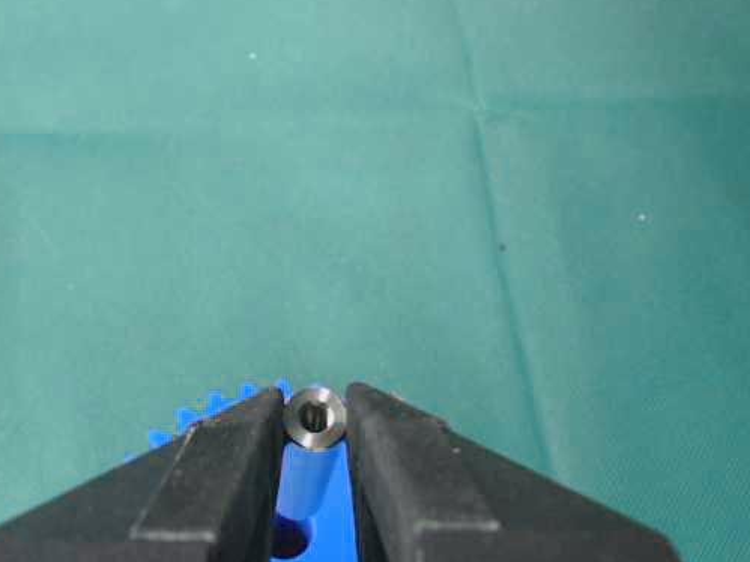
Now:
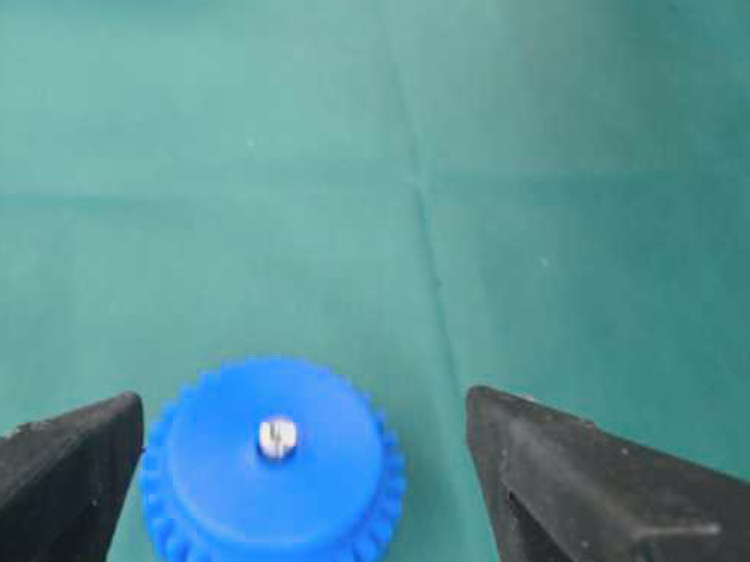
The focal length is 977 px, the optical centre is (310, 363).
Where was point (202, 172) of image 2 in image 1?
[187, 94]
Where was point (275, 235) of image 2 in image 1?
[286, 182]
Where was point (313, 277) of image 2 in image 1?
[336, 241]
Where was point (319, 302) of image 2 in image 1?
[345, 277]
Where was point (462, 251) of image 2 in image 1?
[531, 203]
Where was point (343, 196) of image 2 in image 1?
[374, 126]
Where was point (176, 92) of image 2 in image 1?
out of view
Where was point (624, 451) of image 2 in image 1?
on the gripper
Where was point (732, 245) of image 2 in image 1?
out of view
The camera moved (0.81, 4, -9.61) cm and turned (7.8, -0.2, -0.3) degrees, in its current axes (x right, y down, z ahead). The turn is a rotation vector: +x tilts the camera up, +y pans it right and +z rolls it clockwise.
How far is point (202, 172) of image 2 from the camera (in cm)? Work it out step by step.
In image 1: (187, 94)
Lens distortion: small
With the camera's turn undone = (187, 94) rotated by (-7.8, 0.2, 0.3) degrees = (195, 232)
Shift in y = 232 - 172 = 60 px
Pixels from centre = 232 - 363 = -131 px
Depth = (focal length * move down - pixels from centre * move ahead) / shift = (977 * 4 - (-131) * (-9.61)) / 60 = (3908 - 1258.91) / 60 = 2649.09 / 60 = 44.2 cm
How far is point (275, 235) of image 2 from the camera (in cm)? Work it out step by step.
In image 1: (286, 182)
Lens distortion: small
With the camera's turn undone = (286, 182) rotated by (-7.8, 0.2, 0.3) degrees = (290, 317)
Shift in y = 317 - 235 = 82 px
Pixels from centre = 317 - 363 = -46 px
Depth = (focal length * move down - pixels from centre * move ahead) / shift = (977 * 4 - (-46) * (-9.61)) / 82 = (3908 - 442.06) / 82 = 3465.94 / 82 = 42.3 cm
